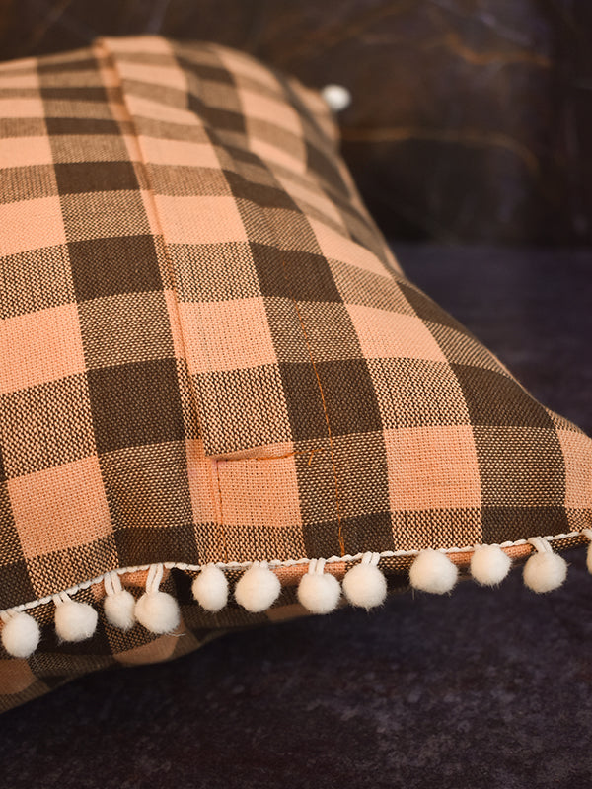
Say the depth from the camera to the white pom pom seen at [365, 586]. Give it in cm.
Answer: About 24.5 centimetres.
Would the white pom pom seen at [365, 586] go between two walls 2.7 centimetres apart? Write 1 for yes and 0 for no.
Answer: 1
